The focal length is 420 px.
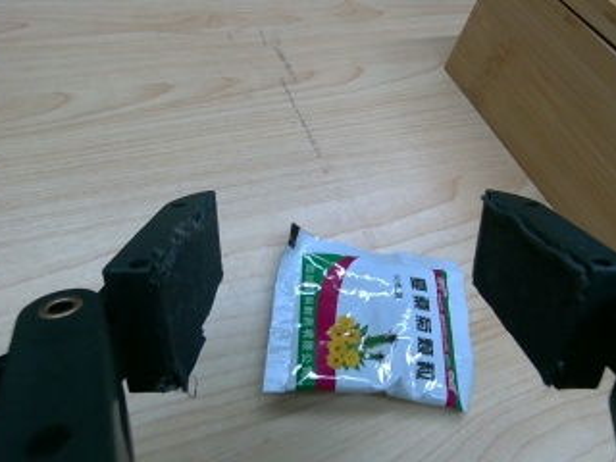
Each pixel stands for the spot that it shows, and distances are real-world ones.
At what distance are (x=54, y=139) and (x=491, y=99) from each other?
23.7cm

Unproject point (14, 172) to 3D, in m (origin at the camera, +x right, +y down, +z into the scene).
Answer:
(-0.128, -0.026, 0.185)

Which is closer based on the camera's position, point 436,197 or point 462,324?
point 462,324

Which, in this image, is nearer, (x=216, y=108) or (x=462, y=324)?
(x=462, y=324)

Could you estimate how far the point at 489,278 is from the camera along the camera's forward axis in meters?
0.098

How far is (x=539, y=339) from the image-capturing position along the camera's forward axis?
0.081 m

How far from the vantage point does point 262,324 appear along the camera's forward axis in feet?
0.538

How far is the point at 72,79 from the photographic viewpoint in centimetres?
22.1

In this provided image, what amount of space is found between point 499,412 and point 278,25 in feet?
0.835

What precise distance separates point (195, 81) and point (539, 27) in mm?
184

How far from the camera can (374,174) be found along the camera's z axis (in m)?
0.216

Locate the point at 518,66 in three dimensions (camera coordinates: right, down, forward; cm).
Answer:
(11.6, -9.0, 22.5)

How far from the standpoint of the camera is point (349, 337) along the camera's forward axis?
6.13 inches

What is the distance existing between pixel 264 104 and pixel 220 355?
0.455 feet

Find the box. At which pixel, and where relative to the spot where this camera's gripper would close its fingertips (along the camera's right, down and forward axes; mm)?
(588, 126), offset (121, -53, 84)

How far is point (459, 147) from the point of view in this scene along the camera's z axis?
23.8 cm

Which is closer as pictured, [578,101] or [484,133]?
[578,101]

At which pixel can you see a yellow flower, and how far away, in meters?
(339, 343), 0.154 meters

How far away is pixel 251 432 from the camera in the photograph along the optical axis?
0.469 feet
